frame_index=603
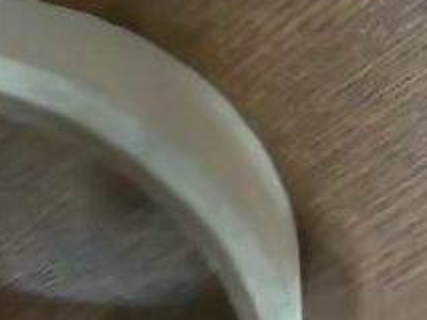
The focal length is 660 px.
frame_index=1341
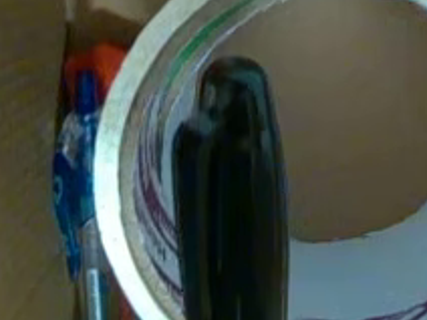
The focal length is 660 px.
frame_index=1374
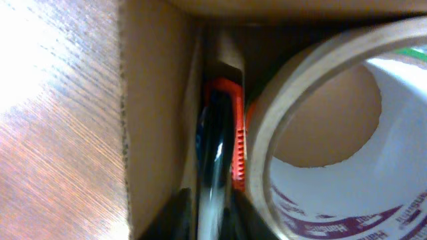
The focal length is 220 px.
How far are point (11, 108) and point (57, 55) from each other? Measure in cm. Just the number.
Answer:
6.1
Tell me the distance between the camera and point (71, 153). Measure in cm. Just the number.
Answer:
16.9
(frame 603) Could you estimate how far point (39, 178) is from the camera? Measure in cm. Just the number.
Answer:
10.7
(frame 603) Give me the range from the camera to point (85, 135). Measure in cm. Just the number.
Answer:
7.4
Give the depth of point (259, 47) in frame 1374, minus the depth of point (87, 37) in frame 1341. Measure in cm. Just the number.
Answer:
-5.2
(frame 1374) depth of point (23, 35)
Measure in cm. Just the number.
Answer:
14.1
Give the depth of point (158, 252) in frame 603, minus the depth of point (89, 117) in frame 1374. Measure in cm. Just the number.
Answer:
-4.7
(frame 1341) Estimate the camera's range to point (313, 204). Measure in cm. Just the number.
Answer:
19.1
